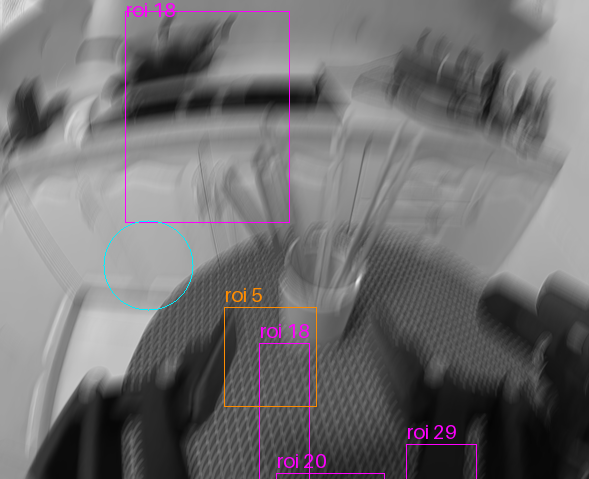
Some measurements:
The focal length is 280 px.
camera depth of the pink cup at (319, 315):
25.5 centimetres
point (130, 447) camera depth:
20.3 centimetres
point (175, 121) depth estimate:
60.9 centimetres
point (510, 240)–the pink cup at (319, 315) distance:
109.6 centimetres
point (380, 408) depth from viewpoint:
25.7 centimetres
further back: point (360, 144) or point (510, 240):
Point (510, 240)
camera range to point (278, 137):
24.9 centimetres
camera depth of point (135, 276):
94.8 centimetres
